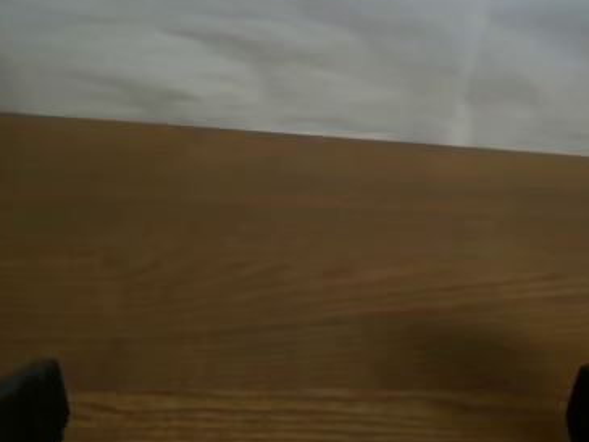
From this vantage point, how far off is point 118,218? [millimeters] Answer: 449
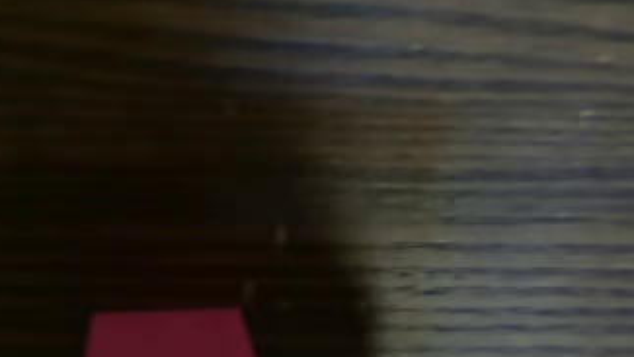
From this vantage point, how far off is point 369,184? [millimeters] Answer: 111
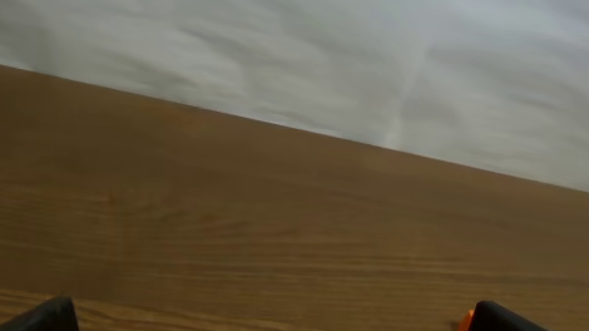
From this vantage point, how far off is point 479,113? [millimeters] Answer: 669
